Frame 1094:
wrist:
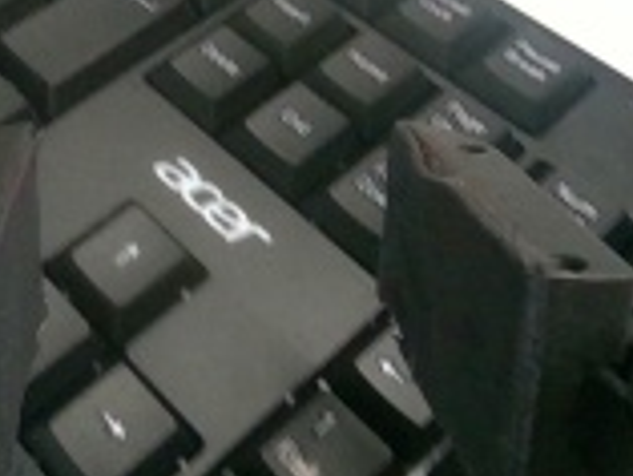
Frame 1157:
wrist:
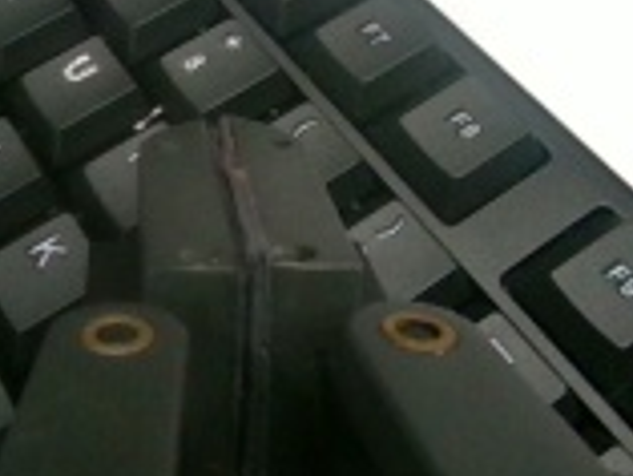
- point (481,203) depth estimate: 126 mm
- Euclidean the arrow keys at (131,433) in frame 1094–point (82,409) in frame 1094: 8 mm
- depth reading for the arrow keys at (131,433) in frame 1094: 122 mm
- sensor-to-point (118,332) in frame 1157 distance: 69 mm
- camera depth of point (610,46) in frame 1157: 167 mm
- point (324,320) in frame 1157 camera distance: 77 mm
